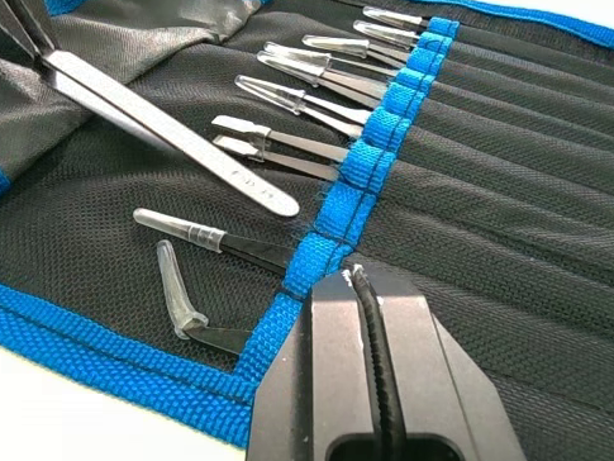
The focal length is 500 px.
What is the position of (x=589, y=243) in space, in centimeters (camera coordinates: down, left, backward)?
(0.4, -7.7, -13.6)

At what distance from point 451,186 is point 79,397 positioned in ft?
0.363

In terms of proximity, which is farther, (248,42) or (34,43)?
(248,42)

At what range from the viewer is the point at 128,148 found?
5.90 inches

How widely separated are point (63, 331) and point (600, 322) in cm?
12.7

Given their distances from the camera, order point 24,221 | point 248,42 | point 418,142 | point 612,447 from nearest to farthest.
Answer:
point 612,447 < point 24,221 < point 418,142 < point 248,42

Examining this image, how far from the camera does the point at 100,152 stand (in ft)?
0.488

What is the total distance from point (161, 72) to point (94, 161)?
5.4cm

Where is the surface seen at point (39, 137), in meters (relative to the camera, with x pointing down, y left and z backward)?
(-0.027, 0.079, -0.146)

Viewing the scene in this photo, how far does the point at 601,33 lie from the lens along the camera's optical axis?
0.234 metres

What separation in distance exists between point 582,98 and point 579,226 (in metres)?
0.079

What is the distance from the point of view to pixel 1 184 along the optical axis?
0.135m

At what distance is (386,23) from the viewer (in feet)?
0.751

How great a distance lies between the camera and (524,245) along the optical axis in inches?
5.33

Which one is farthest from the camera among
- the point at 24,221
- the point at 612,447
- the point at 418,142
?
the point at 418,142

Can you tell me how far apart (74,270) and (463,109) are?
14.6cm

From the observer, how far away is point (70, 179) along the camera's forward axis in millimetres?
141

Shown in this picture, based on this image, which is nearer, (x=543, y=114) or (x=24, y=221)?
(x=24, y=221)

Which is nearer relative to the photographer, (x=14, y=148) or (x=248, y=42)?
(x=14, y=148)

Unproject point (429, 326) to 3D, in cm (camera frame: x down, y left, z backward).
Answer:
(1.4, -1.8, -7.1)

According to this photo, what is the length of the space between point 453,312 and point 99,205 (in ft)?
0.317

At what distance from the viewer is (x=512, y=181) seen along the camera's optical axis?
156 mm

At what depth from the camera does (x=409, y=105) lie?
0.595 ft
